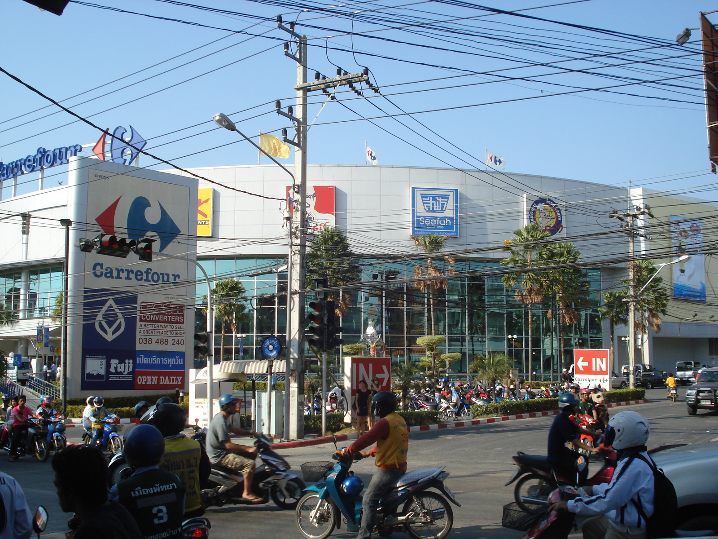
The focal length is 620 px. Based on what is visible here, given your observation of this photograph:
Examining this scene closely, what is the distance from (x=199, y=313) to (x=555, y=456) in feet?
166

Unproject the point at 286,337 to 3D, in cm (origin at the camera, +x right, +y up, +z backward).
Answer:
(-223, -209, -1886)

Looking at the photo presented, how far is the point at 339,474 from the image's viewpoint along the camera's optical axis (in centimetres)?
659

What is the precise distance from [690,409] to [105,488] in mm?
24606

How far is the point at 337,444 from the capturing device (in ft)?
54.6

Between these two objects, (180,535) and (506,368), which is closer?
(180,535)

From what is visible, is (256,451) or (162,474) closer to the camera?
(162,474)

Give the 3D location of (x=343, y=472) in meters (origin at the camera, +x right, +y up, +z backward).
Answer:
(-0.16, -2.17, -6.61)

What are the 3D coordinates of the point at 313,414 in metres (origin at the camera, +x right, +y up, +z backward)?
(-1.69, -5.41, -23.08)

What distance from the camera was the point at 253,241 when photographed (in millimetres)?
51625

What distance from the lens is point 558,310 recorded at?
147 feet

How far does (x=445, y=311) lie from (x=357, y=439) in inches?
1895

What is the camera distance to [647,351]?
191 feet

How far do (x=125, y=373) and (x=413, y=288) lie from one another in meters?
25.3

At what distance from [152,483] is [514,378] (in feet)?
99.4

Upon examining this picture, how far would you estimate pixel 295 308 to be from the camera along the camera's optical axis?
18641mm

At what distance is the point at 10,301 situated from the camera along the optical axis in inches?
1676

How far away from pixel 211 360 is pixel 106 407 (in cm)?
1172

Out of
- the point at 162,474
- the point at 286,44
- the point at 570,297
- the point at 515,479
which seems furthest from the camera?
the point at 570,297

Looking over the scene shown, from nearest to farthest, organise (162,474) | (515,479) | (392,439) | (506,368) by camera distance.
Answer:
(162,474) < (392,439) < (515,479) < (506,368)

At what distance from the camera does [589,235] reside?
54.4ft

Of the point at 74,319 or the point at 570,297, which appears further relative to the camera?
the point at 570,297

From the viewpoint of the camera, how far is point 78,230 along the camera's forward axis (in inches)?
1201
